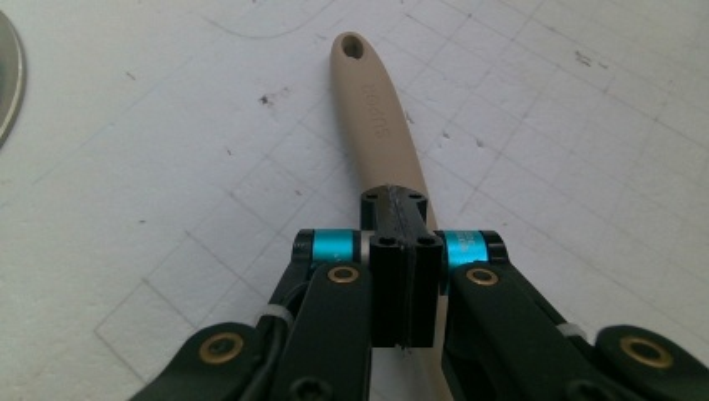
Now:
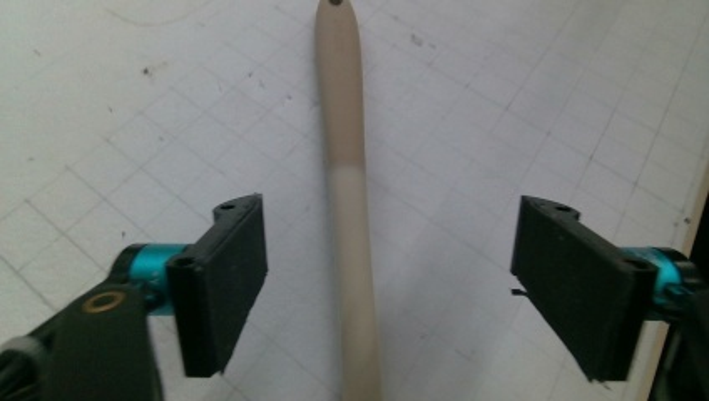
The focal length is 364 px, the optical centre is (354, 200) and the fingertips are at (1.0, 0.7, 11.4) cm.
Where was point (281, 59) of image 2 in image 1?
[427, 83]
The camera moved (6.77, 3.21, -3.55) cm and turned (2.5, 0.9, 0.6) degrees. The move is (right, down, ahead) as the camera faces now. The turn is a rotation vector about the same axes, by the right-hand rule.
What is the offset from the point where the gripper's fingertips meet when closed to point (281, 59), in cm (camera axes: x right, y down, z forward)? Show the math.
In image 1: (427, 83)
Lens distortion: small
Without the rotation = (427, 83) rotated by (-2.5, -0.9, -0.6) degrees = (419, 100)
Parallax in x = 419 - 281 = 138 px
Pixels from centre = 419 - 354 = 65 px
Depth = (focal length × move right - pixels from centre × move ahead) / parallax = (364 × 6.77 - 65 × (-3.55)) / 138 = (2464.28 - (-230.75)) / 138 = 2695.03 / 138 = 19.5 cm
Right of the camera = (x - centre x) × depth / focal length = (281 - 354) × 19.5 / 364 = -3.9 cm
Down from the camera = (y - centre y) × depth / focal length = (59 - 200) × 19.5 / 364 = -7.6 cm
From the fingertips = (right, down, depth) - fingertips = (-3.9, -7.6, 19.5) - (1.0, 0.7, 11.4) = (-4.9, -8.3, 8.1) cm
Would closing now pinch that exact spot? no
